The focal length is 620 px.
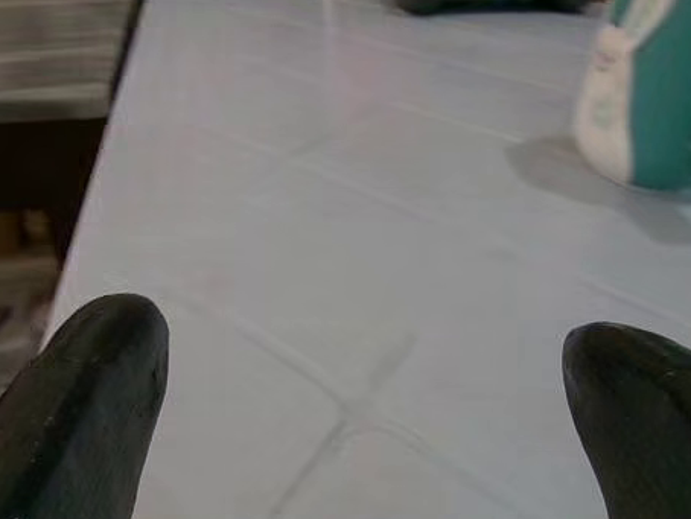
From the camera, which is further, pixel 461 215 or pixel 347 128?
pixel 347 128

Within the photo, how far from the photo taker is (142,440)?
0.288 feet

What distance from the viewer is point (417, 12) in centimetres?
60.1

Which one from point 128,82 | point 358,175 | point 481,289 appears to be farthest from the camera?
point 128,82

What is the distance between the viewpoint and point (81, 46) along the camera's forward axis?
18.61 inches

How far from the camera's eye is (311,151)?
330 millimetres

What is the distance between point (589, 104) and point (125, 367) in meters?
0.296

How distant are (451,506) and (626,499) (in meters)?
0.079

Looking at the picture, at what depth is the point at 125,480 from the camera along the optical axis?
0.264ft

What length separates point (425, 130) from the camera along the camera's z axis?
1.192ft

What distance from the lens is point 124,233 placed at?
10.05 inches

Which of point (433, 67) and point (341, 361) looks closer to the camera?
point (341, 361)

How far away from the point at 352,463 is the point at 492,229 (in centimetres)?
14.2

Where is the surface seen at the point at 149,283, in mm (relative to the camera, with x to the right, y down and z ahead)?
(-72, 9, 226)

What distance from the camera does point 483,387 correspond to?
0.625 feet

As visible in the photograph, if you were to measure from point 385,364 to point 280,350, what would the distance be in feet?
0.112

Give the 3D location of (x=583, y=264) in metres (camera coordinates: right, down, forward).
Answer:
(0.097, 0.002, 0.254)

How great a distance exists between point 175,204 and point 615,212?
20.2 cm

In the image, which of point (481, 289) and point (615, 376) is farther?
point (481, 289)

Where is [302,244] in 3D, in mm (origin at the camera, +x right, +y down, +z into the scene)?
(-18, -6, 254)

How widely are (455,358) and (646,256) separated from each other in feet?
0.370

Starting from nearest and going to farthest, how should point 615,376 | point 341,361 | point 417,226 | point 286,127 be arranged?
point 615,376 < point 341,361 < point 417,226 < point 286,127

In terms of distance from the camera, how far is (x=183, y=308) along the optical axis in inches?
8.44
